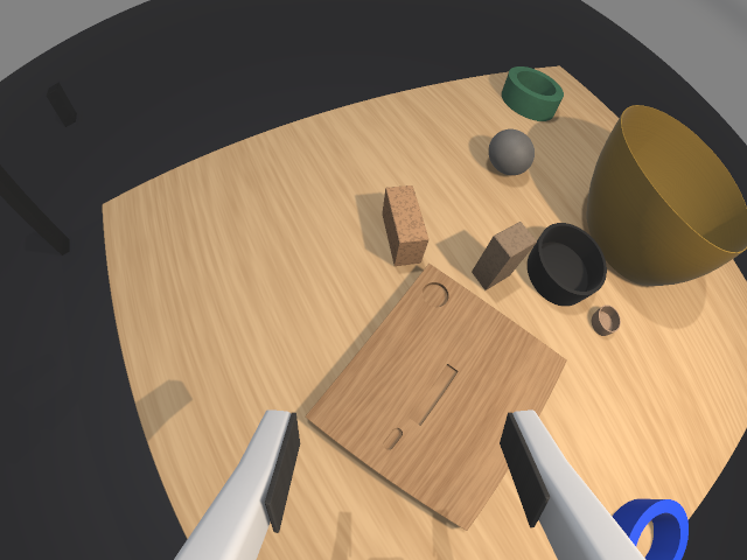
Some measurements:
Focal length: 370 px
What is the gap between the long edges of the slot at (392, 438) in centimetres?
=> 1.0 centimeters.
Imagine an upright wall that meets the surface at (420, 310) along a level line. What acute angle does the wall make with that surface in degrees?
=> 89 degrees.
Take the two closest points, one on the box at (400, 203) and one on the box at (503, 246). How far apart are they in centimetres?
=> 6.1 centimeters.
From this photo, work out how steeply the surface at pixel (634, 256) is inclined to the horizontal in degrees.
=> 76 degrees.
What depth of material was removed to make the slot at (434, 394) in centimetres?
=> 0.4 centimeters.
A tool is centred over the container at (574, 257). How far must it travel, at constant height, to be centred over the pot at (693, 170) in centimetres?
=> 17.3 centimeters.
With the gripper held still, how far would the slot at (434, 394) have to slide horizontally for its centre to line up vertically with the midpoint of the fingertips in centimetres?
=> 7.7 centimeters.
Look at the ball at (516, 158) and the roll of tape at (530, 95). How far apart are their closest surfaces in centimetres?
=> 12.0 centimeters.
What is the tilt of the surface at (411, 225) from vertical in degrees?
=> 90 degrees.
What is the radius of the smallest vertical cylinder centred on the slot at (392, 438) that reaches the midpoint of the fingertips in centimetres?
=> 2.2 centimeters.
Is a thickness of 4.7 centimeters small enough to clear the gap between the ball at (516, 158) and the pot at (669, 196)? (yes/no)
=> Yes.
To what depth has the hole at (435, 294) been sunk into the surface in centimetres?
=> 0.6 centimeters.
